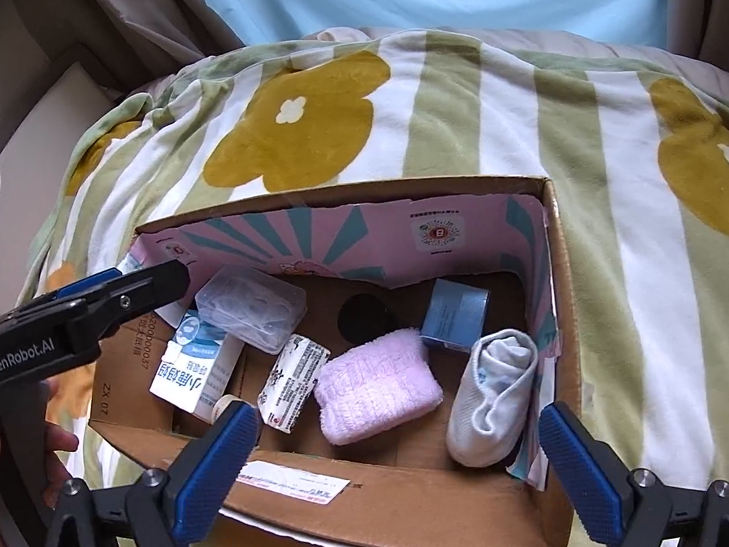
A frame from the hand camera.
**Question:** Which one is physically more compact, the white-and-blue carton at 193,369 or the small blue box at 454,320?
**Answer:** small blue box

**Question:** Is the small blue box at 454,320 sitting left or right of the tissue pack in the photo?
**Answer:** right

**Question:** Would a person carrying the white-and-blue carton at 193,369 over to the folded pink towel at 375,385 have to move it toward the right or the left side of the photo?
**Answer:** right

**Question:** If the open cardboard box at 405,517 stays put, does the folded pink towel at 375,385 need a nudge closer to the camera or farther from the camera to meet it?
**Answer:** closer

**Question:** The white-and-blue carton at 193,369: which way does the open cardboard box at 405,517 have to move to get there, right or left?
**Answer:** left

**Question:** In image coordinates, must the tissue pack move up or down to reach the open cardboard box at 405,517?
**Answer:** down

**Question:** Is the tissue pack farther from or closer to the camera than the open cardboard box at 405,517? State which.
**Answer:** farther

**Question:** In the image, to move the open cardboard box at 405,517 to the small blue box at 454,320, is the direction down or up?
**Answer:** up

